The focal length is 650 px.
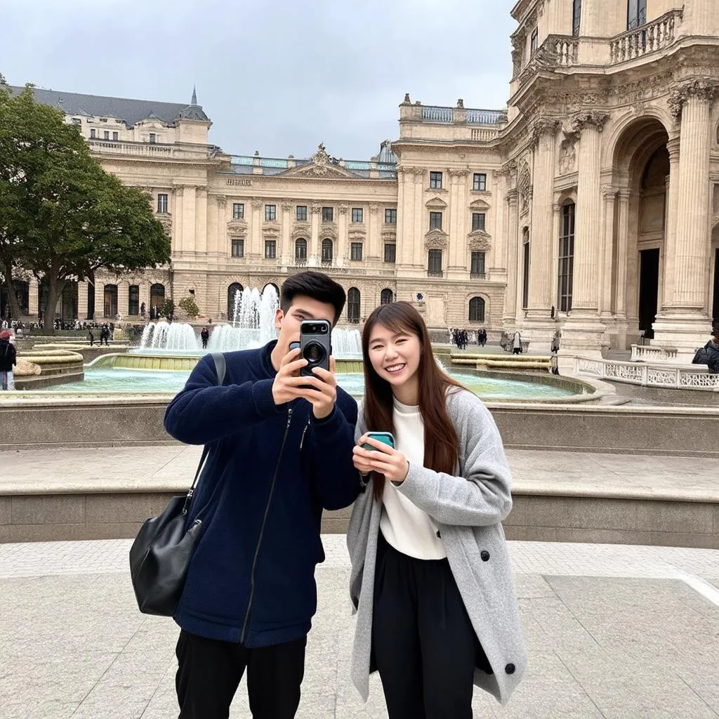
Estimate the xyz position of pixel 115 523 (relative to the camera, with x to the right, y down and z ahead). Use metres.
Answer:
(-2.21, 1.48, 5.85)

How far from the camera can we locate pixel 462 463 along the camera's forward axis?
2.34 meters

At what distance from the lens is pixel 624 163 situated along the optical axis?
28.4m

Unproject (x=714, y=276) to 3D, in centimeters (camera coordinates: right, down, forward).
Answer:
(1477, -346, 2692)

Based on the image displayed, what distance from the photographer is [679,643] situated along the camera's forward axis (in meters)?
3.91

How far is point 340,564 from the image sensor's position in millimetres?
5324

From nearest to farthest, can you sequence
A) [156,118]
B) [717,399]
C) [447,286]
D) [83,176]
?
[717,399], [83,176], [447,286], [156,118]

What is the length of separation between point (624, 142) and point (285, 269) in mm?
42175

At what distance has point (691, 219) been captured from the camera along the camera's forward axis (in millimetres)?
24094

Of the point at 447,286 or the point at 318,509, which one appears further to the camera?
the point at 447,286

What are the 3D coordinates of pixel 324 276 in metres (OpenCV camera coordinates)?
(-0.12, -0.28, 2.18)

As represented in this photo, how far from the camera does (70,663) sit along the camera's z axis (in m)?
3.57

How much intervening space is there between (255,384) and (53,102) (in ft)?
288

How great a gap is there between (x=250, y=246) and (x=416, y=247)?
17160 mm

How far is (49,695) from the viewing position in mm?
3238

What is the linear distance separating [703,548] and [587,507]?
3.61 feet

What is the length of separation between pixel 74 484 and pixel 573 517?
460cm

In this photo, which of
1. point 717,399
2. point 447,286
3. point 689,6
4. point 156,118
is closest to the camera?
point 717,399

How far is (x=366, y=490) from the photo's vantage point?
2.39 meters

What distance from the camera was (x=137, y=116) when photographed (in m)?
78.6

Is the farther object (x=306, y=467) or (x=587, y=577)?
(x=587, y=577)

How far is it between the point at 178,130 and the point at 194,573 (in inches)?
2775
